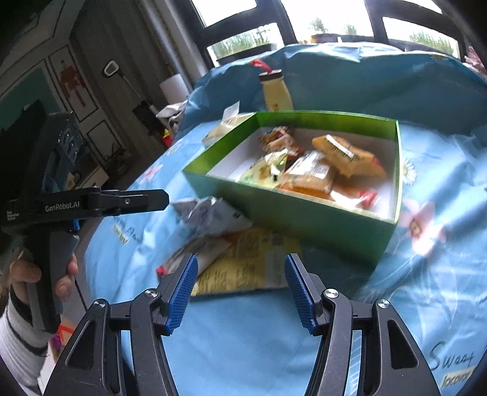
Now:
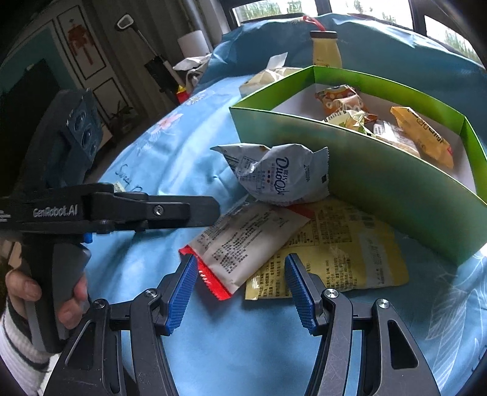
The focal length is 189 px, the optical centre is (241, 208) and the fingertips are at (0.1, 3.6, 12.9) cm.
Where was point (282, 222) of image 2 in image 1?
[212, 246]
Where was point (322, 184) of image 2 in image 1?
[245, 219]
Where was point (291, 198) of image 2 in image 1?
[223, 230]
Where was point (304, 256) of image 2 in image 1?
[224, 267]
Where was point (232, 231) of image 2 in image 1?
[184, 254]
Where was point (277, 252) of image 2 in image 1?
[209, 266]
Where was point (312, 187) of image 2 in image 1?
[238, 222]
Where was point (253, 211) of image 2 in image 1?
[197, 241]
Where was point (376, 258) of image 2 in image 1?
[276, 268]
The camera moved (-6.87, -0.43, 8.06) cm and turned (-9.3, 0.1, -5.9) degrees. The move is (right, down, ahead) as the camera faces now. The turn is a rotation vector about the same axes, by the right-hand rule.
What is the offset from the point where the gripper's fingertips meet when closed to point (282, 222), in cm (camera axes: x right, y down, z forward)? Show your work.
Same point in image 1: (212, 246)
Lens distortion: small
Without the rotation = (212, 246) rotated by (9.3, -0.1, 5.9) degrees = (210, 212)
Shift in x = 210 - 282 = -72 px
Pixels from centre = 210 - 241 = -31 px
Depth = (focal length · move right - pixels from centre · move ahead) / shift = (189 · (-6.87) - (-31) · 8.06) / (-72) = (-1298.43 - (-249.86)) / (-72) = -1048.57 / (-72) = 14.6 cm
Right of the camera = (x - centre x) · depth / focal length = (282 - 241) · 14.6 / 189 = 3.2 cm
Down from the camera = (y - centre y) · depth / focal length = (222 - 208) · 14.6 / 189 = 1.1 cm
Offset = (right, down, depth) - fingertips = (3.2, 1.1, 14.6) - (0.1, 3.6, 12.9) = (3.1, -2.5, 1.7) cm
Between the fingers? no
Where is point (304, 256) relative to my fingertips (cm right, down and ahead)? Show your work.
Same point in image 1: (224, 267)
Lens distortion: small
Without the rotation = (224, 267) rotated by (9.3, -0.1, 5.9) degrees = (220, 233)
Shift in x = 220 - 304 = -84 px
Pixels from centre = 220 - 241 = -21 px
Depth = (focal length · move right - pixels from centre · move ahead) / shift = (189 · (-6.87) - (-21) · 8.06) / (-84) = (-1298.43 - (-169.26)) / (-84) = -1129.17 / (-84) = 13.4 cm
Right of the camera ≈ 4.8 cm
Down from the camera ≈ 3.6 cm
Offset = (right, down, depth) - fingertips = (4.8, 3.6, 13.4) - (0.1, 3.6, 12.9) = (4.7, 0.0, 0.5) cm
Between the fingers? maybe
